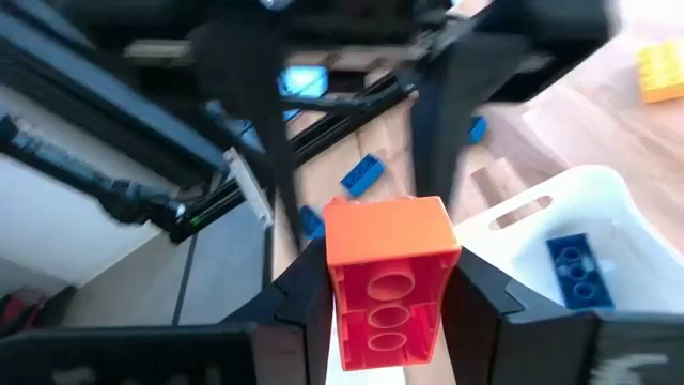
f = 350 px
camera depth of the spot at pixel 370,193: 50 centimetres
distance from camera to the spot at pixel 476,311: 7 centimetres
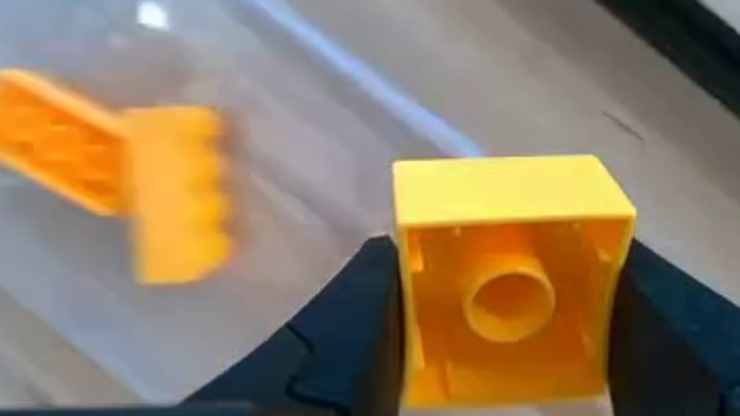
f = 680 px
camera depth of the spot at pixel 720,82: 25 centimetres
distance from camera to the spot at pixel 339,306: 8 centimetres
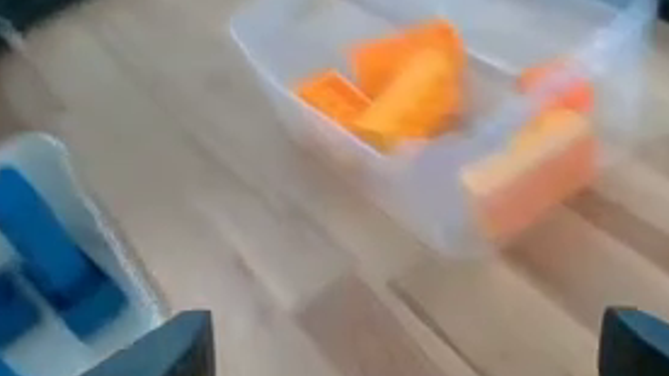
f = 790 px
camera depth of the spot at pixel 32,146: 40 centimetres
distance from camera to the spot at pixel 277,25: 58 centimetres
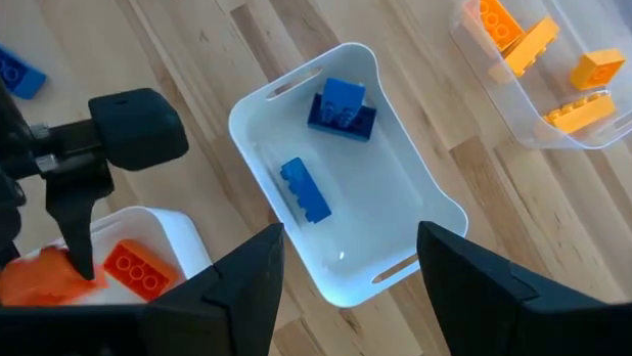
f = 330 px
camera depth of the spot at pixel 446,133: 36 centimetres
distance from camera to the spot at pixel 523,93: 31 centimetres
